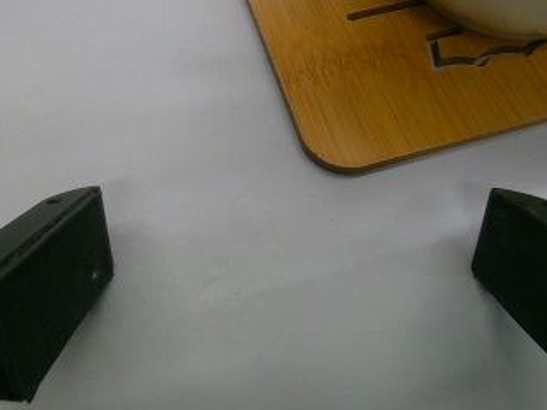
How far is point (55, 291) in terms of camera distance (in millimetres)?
77

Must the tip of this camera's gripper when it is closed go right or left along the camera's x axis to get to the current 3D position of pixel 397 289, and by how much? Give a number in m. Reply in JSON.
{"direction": "right", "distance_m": 0.034}

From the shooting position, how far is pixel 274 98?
0.500 ft

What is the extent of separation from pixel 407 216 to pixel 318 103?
5.6 centimetres

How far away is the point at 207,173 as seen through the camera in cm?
14.0

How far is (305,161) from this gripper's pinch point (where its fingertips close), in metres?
0.037

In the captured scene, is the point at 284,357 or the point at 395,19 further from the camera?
the point at 395,19

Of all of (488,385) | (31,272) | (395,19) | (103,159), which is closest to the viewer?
(31,272)

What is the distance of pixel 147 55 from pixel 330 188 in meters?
0.097

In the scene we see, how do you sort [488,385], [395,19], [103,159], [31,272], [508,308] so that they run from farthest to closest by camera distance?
[395,19]
[103,159]
[488,385]
[508,308]
[31,272]

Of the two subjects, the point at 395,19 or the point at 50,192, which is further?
the point at 395,19

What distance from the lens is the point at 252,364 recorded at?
0.388ft

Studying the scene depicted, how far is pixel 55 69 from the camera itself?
0.155 metres

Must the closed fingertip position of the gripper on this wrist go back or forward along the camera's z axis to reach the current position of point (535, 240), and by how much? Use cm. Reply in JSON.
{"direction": "back", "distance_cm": 3.2}

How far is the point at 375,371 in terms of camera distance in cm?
11.8

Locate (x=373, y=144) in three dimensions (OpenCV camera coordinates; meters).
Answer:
(0.038, -0.023, 0.143)

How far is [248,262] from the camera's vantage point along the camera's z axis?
0.129m

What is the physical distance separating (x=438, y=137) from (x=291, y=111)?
0.190 feet

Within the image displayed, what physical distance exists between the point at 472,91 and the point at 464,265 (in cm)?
7.3

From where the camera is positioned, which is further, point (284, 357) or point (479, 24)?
point (479, 24)

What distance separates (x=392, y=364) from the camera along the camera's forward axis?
0.119 meters

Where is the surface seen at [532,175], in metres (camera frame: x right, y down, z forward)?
(0.100, -0.012, 0.144)

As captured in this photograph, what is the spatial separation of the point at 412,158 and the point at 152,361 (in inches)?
4.66

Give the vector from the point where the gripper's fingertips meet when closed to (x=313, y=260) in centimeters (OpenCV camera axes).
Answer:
(0.6, 1.7, 1.8)

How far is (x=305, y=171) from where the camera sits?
0.141 meters

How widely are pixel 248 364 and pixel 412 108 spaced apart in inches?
4.49

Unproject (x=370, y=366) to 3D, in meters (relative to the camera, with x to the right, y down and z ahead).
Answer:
(0.031, 0.052, 0.119)
